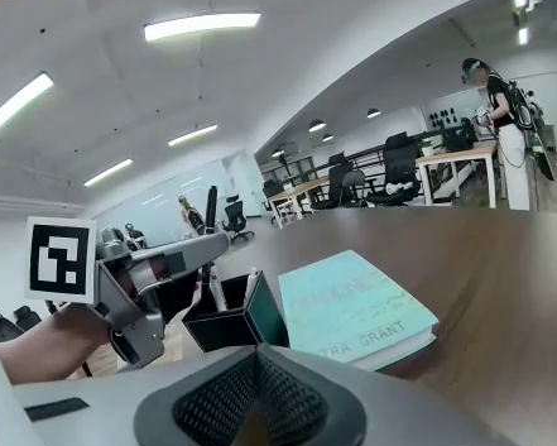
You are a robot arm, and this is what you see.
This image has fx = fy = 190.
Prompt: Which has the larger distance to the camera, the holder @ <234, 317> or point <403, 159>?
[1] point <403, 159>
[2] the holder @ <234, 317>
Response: [1]

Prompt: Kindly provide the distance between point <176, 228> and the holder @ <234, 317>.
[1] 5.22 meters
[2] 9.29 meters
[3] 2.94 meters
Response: [1]

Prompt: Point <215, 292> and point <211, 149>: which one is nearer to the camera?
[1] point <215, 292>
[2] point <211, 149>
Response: [1]

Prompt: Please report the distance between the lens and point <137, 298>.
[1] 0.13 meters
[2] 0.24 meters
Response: [1]

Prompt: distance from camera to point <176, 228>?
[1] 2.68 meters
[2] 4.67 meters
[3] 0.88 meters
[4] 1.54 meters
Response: [2]

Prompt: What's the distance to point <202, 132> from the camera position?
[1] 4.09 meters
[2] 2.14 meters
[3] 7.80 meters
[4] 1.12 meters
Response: [1]

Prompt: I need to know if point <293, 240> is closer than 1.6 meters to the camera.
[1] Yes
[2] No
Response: [1]

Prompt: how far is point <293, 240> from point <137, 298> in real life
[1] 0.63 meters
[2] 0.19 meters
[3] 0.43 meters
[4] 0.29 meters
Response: [1]

